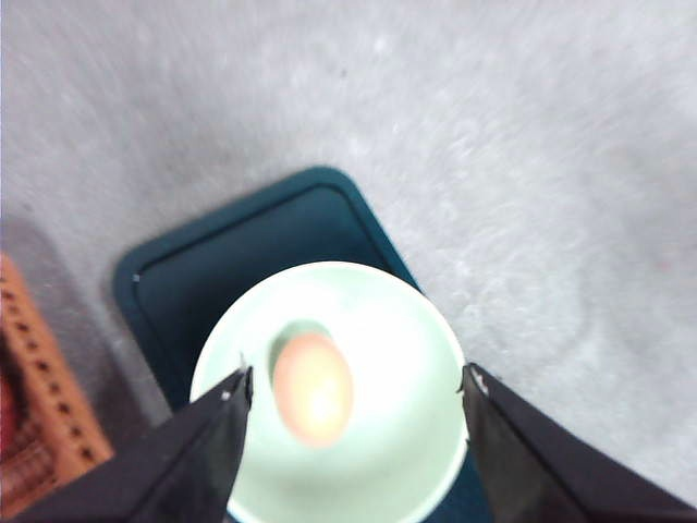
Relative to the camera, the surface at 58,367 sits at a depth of 22 cm.
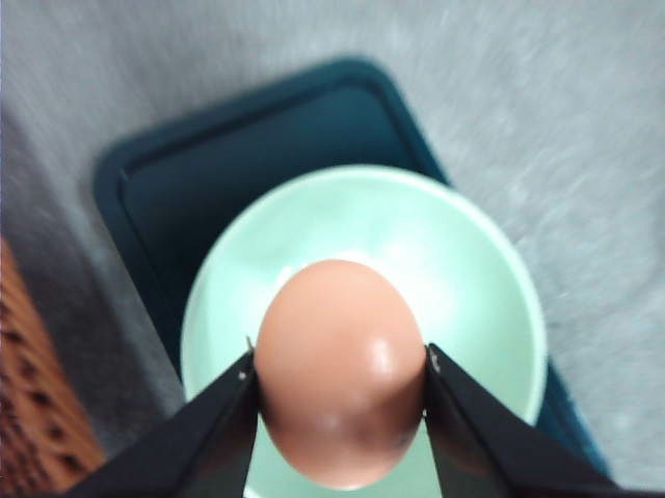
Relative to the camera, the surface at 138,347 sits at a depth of 22 cm.
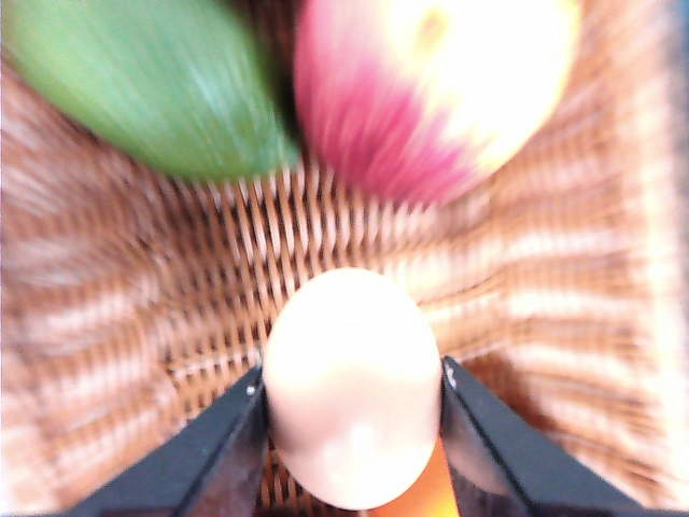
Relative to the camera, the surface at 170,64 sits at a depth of 12 cm.
